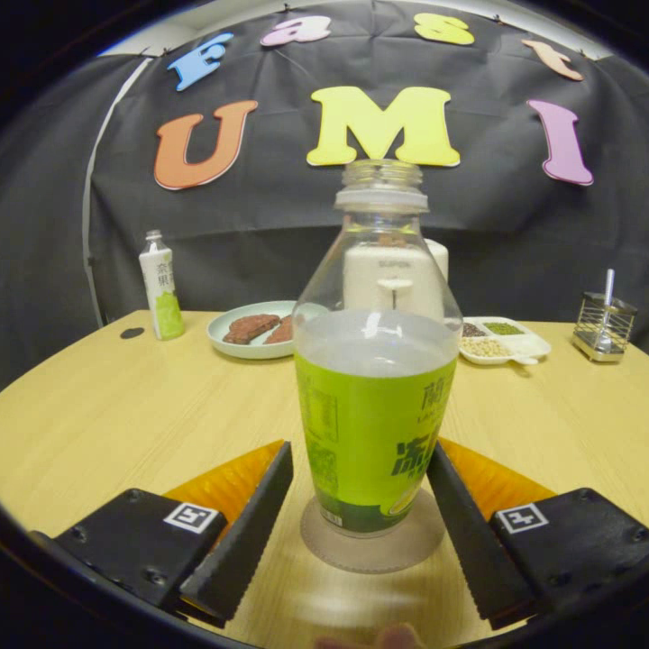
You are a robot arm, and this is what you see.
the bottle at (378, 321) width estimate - 6 centimeters
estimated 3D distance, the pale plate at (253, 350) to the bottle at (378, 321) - 31 centimeters
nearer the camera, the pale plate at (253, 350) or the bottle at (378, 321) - the bottle
